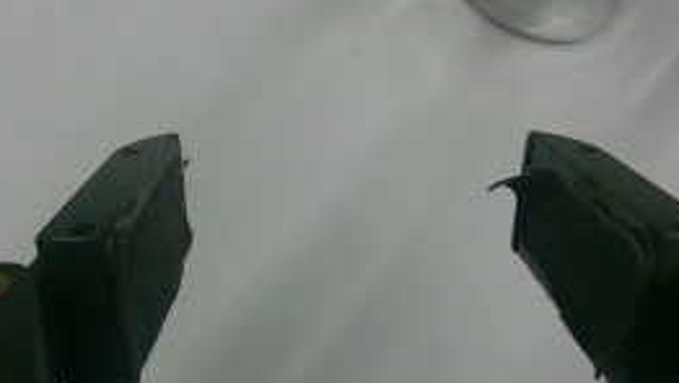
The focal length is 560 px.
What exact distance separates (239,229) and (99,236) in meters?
0.116

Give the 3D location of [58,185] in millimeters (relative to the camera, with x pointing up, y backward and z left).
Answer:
(2, -181, 93)

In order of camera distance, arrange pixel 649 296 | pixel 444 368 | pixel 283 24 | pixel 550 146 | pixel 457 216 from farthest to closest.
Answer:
1. pixel 283 24
2. pixel 457 216
3. pixel 444 368
4. pixel 550 146
5. pixel 649 296

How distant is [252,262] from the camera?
182mm

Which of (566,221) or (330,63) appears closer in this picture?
(566,221)

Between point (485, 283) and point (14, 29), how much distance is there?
0.193 metres

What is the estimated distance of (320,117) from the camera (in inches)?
8.12

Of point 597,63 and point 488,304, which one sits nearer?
point 488,304

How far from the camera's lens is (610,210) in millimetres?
82

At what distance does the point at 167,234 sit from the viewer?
91 millimetres

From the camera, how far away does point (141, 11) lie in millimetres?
212

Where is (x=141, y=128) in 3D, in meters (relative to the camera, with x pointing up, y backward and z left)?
(0.022, -0.194, 0.070)

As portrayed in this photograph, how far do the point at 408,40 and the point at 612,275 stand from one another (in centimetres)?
16.2

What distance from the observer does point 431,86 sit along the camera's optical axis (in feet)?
0.718

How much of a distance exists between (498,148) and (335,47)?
0.240 ft

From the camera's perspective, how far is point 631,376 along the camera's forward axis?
7.9cm

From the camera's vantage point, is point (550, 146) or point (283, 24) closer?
point (550, 146)

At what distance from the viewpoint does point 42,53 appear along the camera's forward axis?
19.9 cm

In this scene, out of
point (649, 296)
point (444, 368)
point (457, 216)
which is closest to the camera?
point (649, 296)

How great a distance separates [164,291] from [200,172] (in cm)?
10.6

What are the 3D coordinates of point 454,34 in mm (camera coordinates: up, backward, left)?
(64, -230, -47)

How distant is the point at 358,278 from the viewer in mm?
185

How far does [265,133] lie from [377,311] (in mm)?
73
